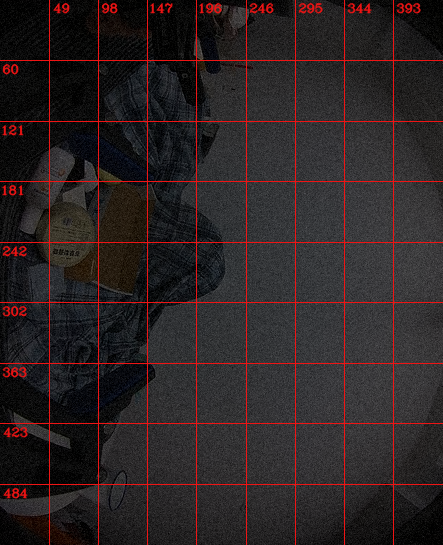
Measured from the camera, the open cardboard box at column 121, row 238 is 418 mm away.
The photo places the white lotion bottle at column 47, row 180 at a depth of 138 mm.
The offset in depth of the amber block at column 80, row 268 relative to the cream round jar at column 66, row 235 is 50 mm.
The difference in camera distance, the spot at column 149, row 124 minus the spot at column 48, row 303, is 160 mm.
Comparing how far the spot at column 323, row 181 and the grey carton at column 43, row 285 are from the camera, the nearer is the grey carton at column 43, row 285.
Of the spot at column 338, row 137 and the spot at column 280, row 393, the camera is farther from the spot at column 338, row 137.
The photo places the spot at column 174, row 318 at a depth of 645 mm.
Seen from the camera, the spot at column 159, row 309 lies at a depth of 497 mm.
